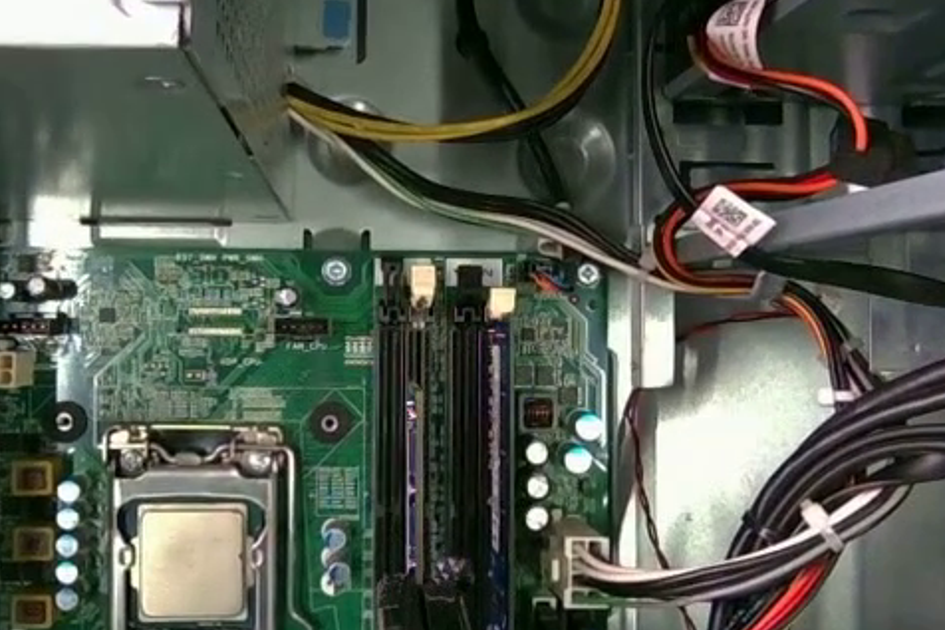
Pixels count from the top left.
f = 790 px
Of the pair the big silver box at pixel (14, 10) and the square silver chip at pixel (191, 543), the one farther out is the square silver chip.
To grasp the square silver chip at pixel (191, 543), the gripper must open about 3.1 cm.
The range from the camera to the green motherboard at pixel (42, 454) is 22.2 cm.
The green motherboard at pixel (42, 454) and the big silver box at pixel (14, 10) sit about 16.6 cm from each other.
